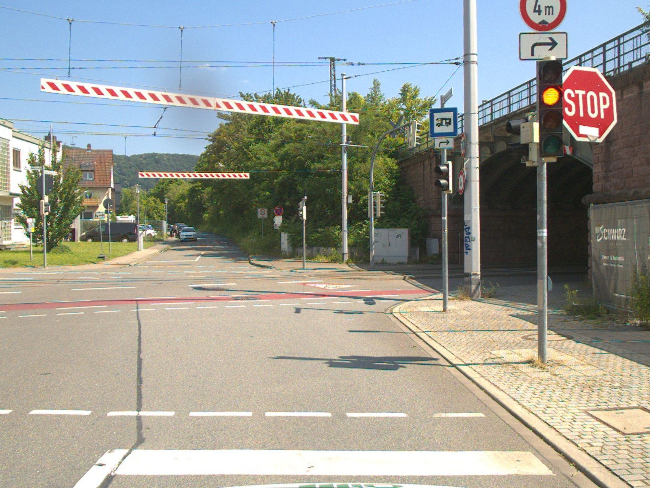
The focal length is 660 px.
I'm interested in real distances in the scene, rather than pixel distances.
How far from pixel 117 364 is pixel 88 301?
25.5 feet

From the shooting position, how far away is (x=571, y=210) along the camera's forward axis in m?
37.4

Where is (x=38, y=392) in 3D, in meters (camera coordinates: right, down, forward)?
(-2.85, 1.40, 6.49)

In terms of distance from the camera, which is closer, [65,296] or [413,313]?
[413,313]

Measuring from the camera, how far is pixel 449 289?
20.3 metres

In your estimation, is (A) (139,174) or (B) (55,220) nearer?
(A) (139,174)

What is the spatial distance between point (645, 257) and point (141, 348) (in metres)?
8.04

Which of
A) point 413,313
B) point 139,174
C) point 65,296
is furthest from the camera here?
point 139,174

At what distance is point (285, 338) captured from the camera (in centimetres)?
1034

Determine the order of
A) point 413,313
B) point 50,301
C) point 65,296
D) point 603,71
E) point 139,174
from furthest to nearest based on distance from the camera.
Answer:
point 139,174 > point 65,296 > point 50,301 > point 413,313 > point 603,71

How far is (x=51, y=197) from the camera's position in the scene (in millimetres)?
34994

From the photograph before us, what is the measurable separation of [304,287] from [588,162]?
10111 millimetres

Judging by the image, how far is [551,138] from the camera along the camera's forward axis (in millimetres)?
7745

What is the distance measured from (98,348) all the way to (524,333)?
6.47 m

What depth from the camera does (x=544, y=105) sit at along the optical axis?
7.70 metres

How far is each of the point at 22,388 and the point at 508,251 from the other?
3186 cm

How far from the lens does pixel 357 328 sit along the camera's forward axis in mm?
11645

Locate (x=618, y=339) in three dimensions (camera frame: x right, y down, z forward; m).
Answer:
(4.22, 1.30, 9.49)

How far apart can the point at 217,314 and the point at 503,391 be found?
302 inches

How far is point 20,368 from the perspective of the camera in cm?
768

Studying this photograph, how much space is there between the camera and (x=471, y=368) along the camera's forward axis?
7.90 meters

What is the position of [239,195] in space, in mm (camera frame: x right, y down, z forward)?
(-7800, -4199, 59358)

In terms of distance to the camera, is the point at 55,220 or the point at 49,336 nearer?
the point at 49,336
